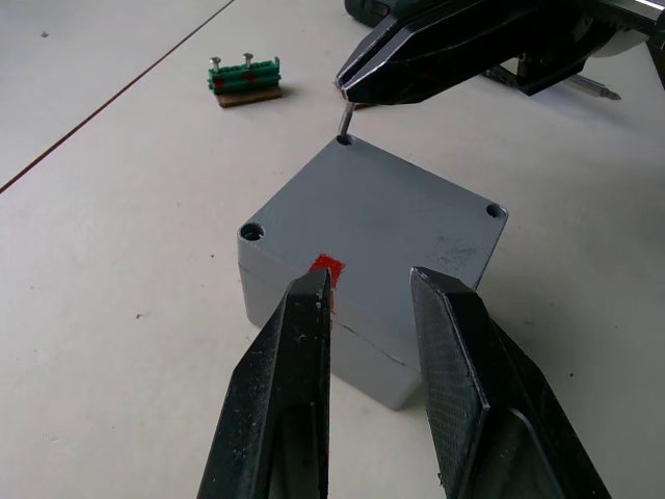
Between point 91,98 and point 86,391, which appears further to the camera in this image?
point 91,98

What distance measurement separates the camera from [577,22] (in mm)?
127

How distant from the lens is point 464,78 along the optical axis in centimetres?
13.9

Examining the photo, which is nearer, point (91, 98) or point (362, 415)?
point (362, 415)

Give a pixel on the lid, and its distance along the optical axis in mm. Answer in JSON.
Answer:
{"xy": [386, 224], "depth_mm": 146}

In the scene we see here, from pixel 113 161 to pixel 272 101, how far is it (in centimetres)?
10.9

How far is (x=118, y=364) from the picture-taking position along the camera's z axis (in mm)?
160

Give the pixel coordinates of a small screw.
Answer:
(345, 120)

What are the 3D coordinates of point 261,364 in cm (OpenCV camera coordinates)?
(-1.2, 1.9, 6.7)

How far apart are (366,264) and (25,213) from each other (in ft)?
0.579

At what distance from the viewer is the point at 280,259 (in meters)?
0.132

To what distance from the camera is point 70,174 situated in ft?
0.713

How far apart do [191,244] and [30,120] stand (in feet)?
0.456

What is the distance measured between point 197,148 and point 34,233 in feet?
0.310

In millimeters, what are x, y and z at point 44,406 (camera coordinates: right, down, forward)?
(-107, 58, 148)

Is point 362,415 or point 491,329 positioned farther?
point 362,415

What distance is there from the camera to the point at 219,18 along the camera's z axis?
0.338 m

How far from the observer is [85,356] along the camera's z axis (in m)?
0.161

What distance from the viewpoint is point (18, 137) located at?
229 millimetres
